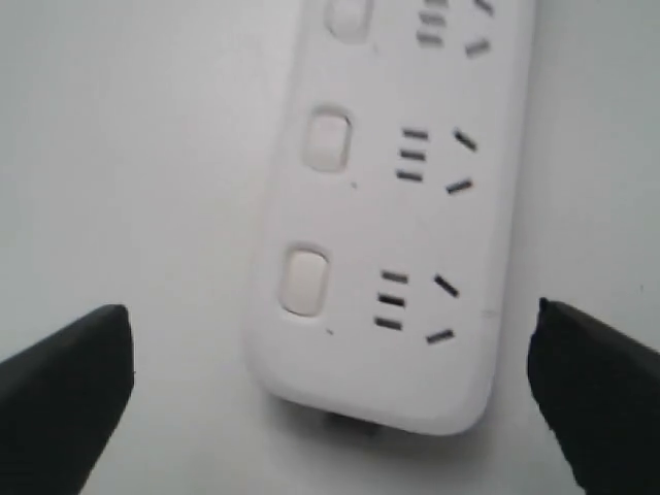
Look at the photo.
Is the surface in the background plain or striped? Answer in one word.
Plain
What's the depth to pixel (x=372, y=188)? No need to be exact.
6 inches.
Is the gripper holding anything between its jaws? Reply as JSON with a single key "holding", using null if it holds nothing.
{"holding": null}
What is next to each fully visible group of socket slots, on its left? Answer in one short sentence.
A white switch is to the left of each group of slots.
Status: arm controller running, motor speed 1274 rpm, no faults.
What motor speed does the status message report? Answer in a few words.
1274 rpm
